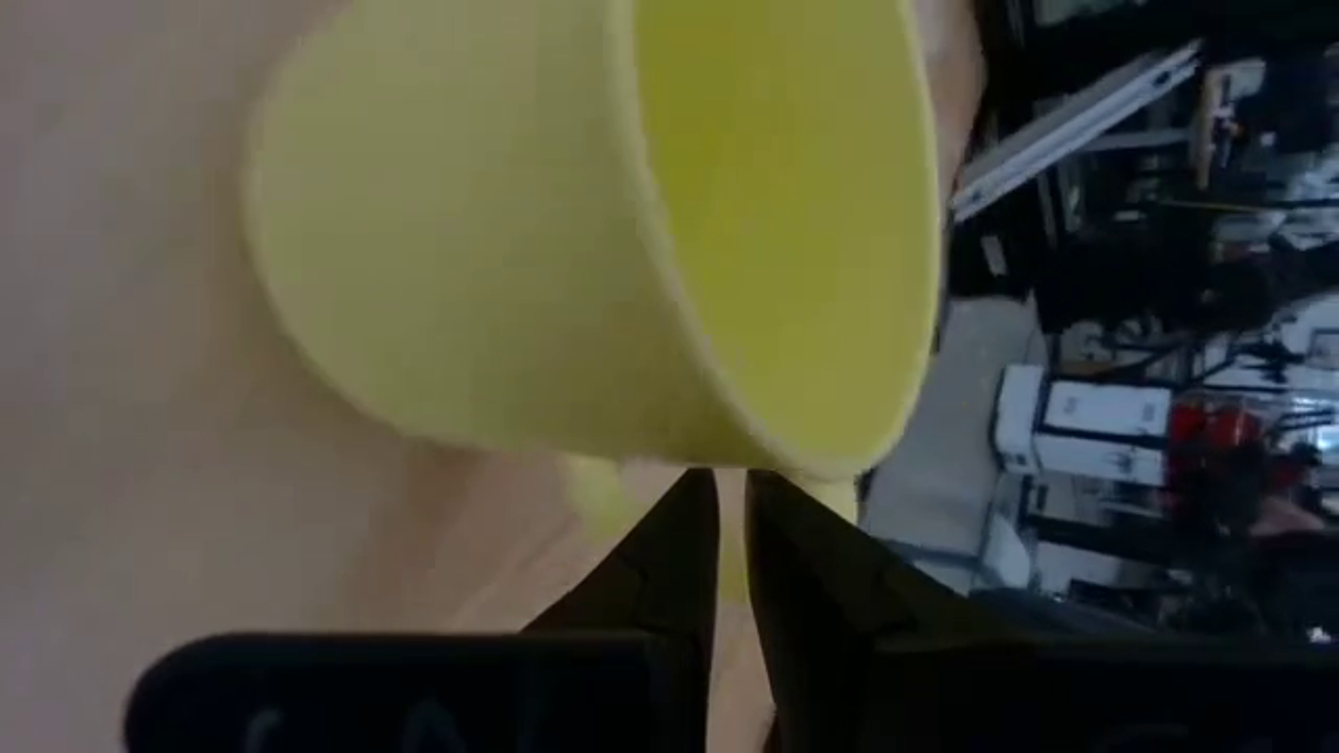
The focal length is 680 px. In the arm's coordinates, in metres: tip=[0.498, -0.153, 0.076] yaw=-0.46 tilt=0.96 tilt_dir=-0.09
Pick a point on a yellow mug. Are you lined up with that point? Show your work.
Yellow mug: at (593, 195)
Going straight down, the gripper lands at: (453, 458)
Offset right in the picture: about -0.039 m, ignoring height (the point only appears right of the landing spot because of the viewpoint)
Offset up in the picture: about 0.041 m
Picture right, in the arm's axes = (cos(yaw), sin(yaw)) = (cos(-0.46), sin(-0.46)) = (0.896, -0.444)
Picture up, in the arm's axes = (-sin(yaw), cos(yaw)) = (0.444, 0.896)
Move = offset right * picture right + offset up * picture up = -0.039 * (0.896, -0.444) + 0.041 * (0.444, 0.896) = (-0.017, 0.054) m
Target = tip + move = (0.498, -0.153) + (-0.017, 0.054) = (0.481, -0.099) m
Distance to move = sqrt((-0.017)^2 + 0.054^2) = 0.057 m
Lined up (within 0.02 m)? 0.057 >= 0.02, so no
